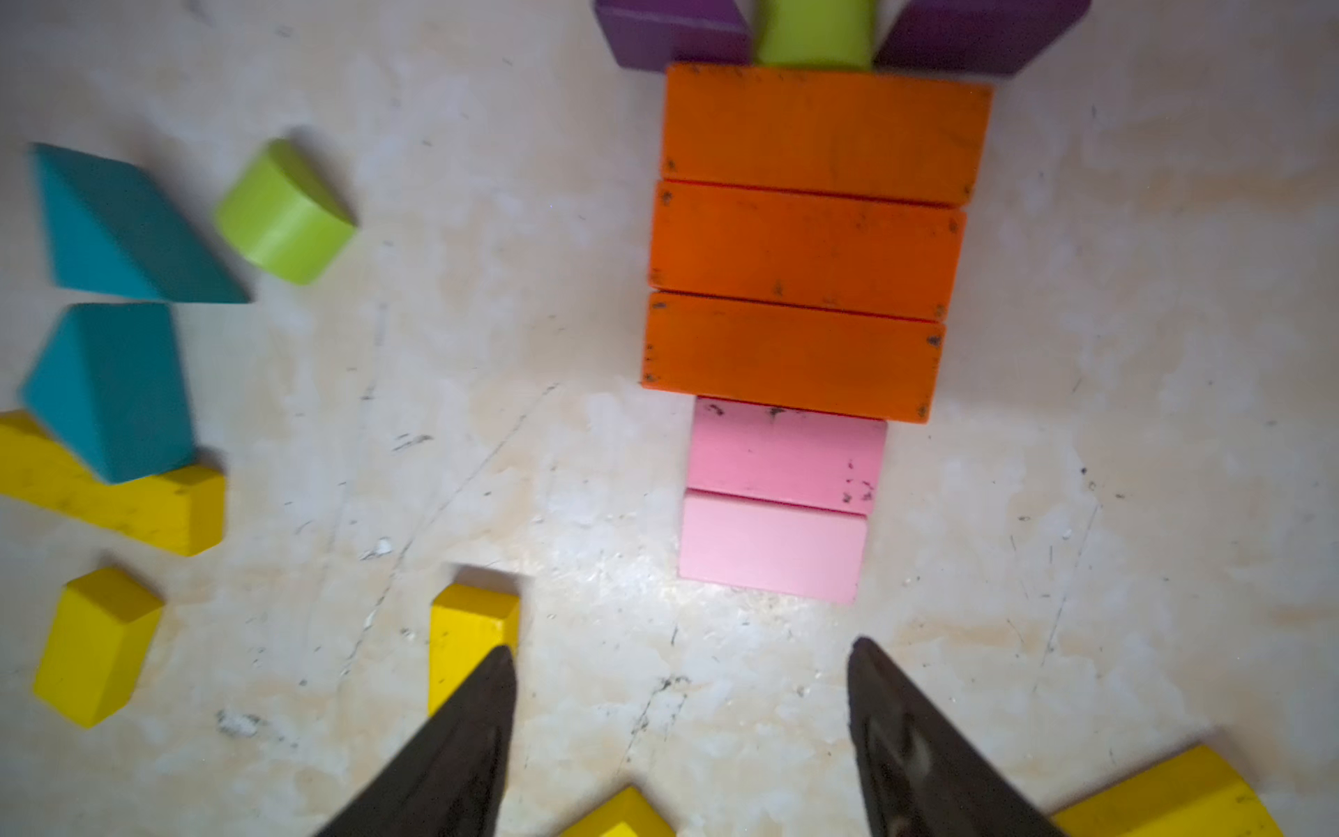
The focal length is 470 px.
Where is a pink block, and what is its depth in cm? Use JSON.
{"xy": [755, 545], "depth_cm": 15.7}
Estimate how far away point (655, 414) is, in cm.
16.8
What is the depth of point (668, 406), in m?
0.167
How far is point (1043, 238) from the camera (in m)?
0.146
